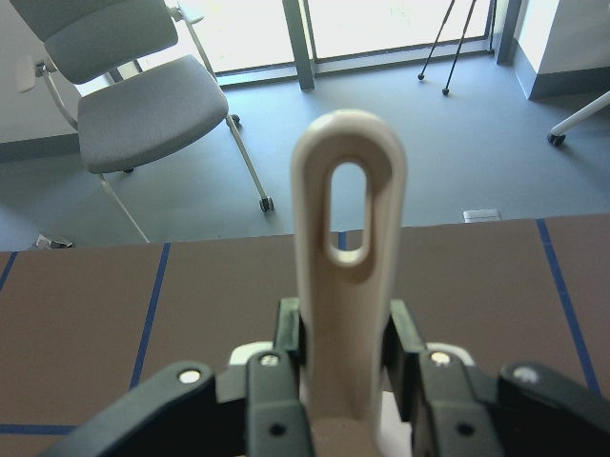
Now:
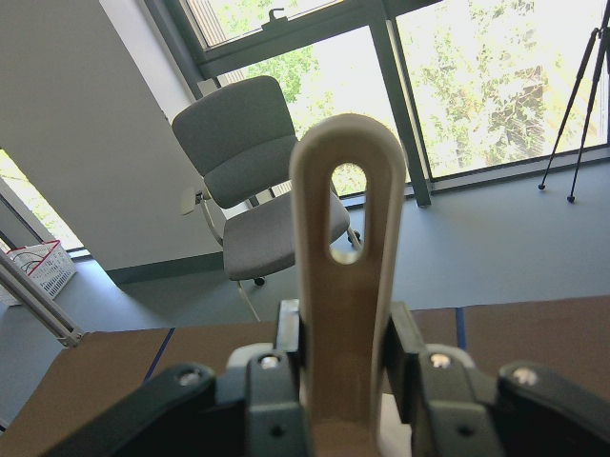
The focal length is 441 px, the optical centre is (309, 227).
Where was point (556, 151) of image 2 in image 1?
[438, 40]
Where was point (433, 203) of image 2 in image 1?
[316, 87]
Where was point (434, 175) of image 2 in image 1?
[318, 56]
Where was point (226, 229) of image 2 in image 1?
[80, 110]
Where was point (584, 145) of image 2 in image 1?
[465, 35]
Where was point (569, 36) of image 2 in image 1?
out of view
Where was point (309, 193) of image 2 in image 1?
moved
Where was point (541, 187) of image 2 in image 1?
[421, 77]
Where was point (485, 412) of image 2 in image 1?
on the gripper
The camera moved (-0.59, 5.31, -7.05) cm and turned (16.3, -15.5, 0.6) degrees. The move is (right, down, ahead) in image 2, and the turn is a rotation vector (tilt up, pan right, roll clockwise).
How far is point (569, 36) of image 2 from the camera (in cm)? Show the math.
Same point in image 1: out of view, so can't triangulate
Depth by eye ~ 173.2 cm
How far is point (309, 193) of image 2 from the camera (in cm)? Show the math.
Same point in image 1: it moved, so can't triangulate
Depth by eye ~ 11.6 cm
